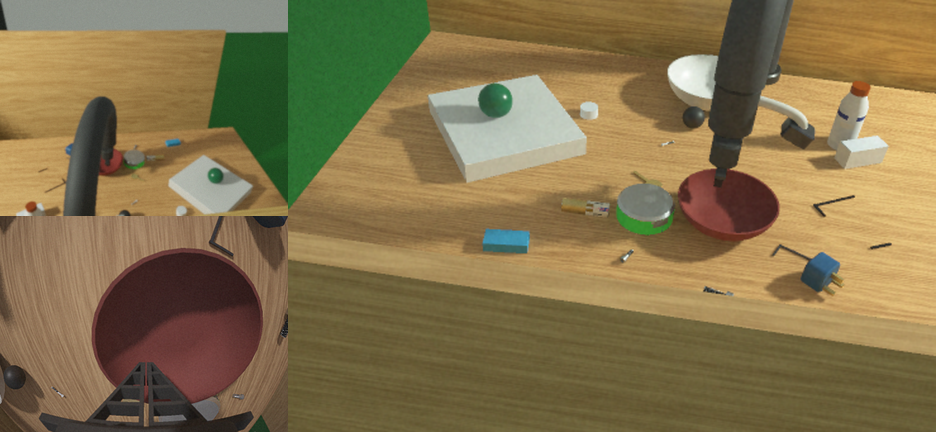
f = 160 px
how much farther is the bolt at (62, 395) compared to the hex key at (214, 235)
8.9 cm.
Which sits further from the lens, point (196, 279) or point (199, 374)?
Point (199, 374).
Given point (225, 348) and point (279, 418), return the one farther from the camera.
Point (279, 418).
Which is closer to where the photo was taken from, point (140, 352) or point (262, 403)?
Point (140, 352).
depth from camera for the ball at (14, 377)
16.4 cm.
